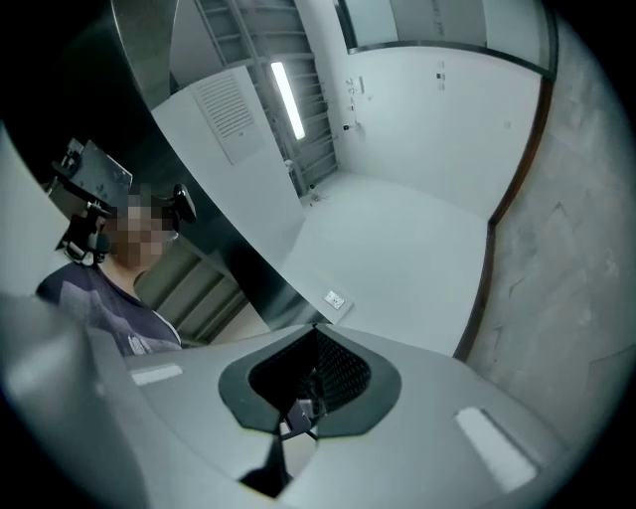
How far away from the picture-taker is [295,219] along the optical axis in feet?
7.93

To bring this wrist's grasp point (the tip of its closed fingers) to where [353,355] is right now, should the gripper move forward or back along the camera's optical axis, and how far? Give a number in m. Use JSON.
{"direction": "back", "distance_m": 0.037}

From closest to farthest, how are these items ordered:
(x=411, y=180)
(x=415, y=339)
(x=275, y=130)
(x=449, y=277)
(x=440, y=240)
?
(x=415, y=339)
(x=449, y=277)
(x=440, y=240)
(x=275, y=130)
(x=411, y=180)

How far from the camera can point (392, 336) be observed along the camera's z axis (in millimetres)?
1288

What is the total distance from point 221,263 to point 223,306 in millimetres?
1131

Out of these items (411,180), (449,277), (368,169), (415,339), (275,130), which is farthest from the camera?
(368,169)

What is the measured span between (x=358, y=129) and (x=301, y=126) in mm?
1097

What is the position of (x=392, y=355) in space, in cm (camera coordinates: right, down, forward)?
(3.9, 5.3, 6.3)

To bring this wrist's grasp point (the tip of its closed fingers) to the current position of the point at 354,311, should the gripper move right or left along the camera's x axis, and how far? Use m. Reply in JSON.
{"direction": "right", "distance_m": 0.409}

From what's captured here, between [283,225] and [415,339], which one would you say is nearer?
[415,339]

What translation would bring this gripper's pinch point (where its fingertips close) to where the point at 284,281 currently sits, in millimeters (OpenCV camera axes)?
(-334, 267, 1457)

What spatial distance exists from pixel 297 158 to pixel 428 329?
3114 mm

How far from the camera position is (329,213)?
250.6cm

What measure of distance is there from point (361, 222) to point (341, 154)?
189.7 cm

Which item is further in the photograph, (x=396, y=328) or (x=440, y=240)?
(x=440, y=240)

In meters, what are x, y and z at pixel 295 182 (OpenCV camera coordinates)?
(-0.411, -1.350, 2.760)

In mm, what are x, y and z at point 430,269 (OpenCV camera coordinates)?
(1368, 218, 1548)

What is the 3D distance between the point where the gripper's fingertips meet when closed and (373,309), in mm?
1609

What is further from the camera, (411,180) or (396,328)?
(411,180)

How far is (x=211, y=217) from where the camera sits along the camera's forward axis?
1.33 meters

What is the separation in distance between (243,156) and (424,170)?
2673 millimetres

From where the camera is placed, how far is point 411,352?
0.209 ft

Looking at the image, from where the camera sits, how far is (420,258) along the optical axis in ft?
5.45

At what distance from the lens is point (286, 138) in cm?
210.5

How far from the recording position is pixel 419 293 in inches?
56.79

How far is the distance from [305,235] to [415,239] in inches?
63.39

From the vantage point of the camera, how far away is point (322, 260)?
6.514 ft
